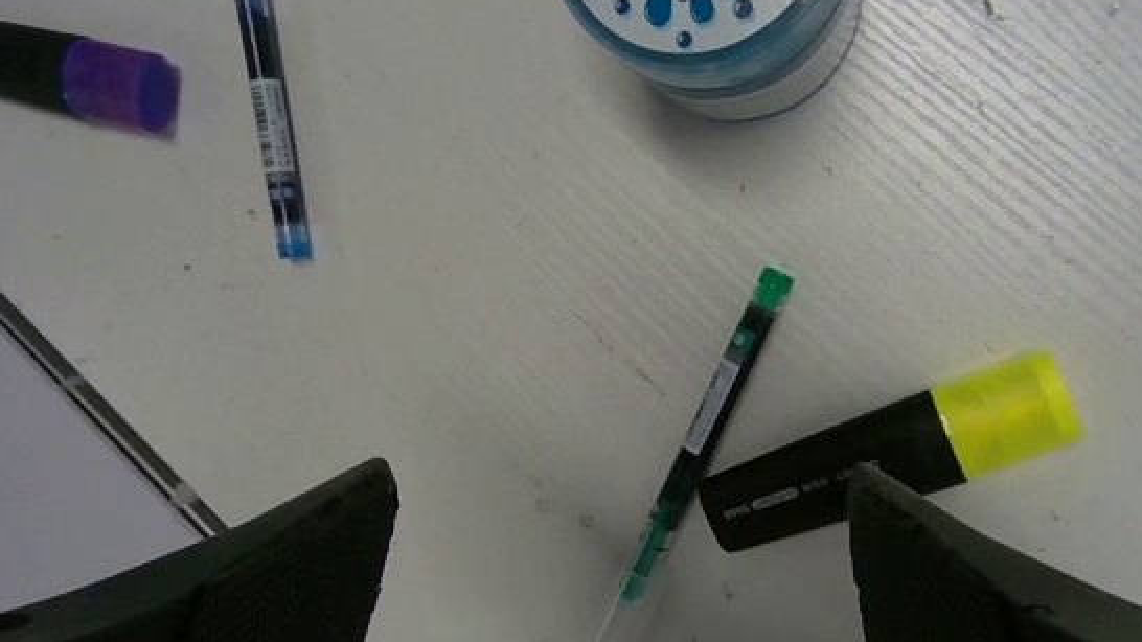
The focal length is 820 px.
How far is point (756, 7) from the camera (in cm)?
16.3
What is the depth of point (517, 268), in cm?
25.8
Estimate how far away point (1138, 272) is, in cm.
21.3
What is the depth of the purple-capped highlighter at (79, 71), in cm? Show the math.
True size ≈ 2.6 cm
Endpoints: (69, 114), (87, 39)
Size in pixels = sqrt((87 - 69)^2 + (114 - 39)^2) = 77 px
Distance from the camera = focal length * true size / size in pixels = 820 * 2.6 / 77 = 27.7 cm
